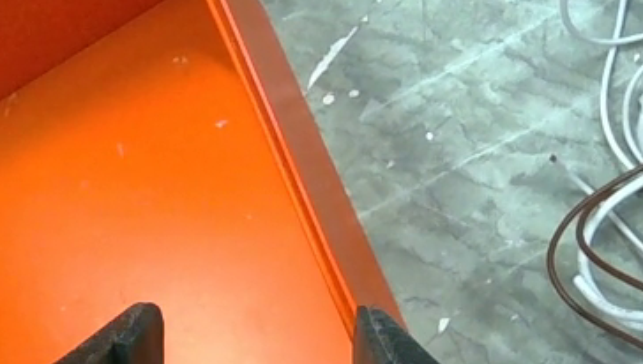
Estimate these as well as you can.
**Question:** What depth does the camera see the spot at pixel column 9, row 315 at? Round it. Say it as you would aloud.
**Answer:** eleven inches

**Question:** Does the spot at pixel column 629, row 22 sit beyond the 4.2 inches mark from the camera? Write 1 for yes and 0 for no.
**Answer:** 1

**Question:** please estimate depth for the spot at pixel column 101, row 22
Round it. Say it as you would aloud.
**Answer:** eleven inches

**Question:** In this photo, does the spot at pixel column 444, row 287 lie less than 6 inches from the point the shot was taken from? Write 1 for yes and 0 for no.
**Answer:** 0

**Question:** Tell me the distance from the viewpoint to the spot at pixel column 295, row 264. Round it. Say it as you would aloud.
**Answer:** ten inches

**Question:** Give the depth of the spot at pixel column 257, row 126 relative to the camera. Round it. Say it as you would aloud.
**Answer:** ten inches

